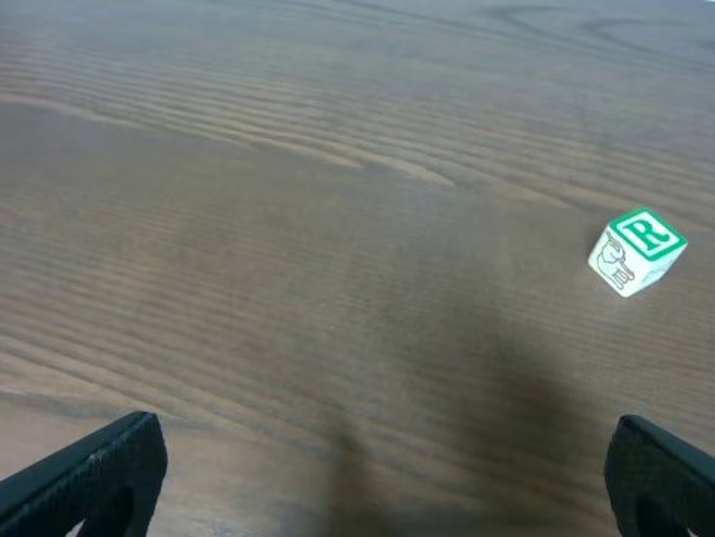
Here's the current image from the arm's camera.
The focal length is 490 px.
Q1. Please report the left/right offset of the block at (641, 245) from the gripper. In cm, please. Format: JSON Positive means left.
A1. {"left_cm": -12.9}

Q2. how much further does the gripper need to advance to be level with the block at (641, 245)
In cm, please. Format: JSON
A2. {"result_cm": 14.9}

